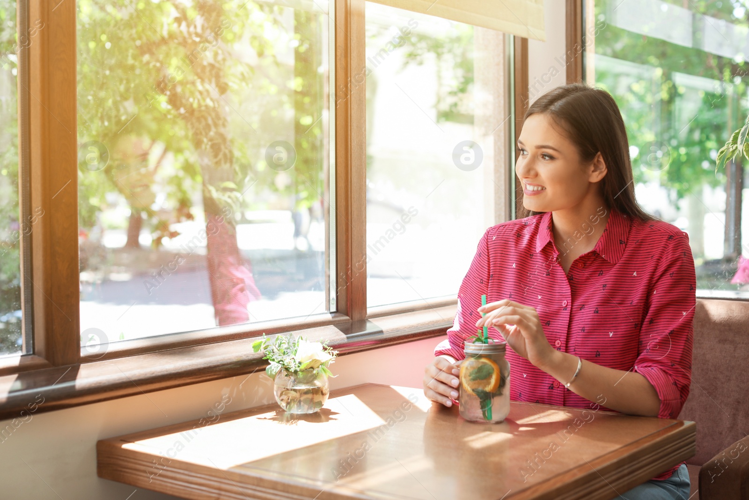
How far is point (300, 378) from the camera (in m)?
1.63
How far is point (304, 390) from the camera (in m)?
1.64
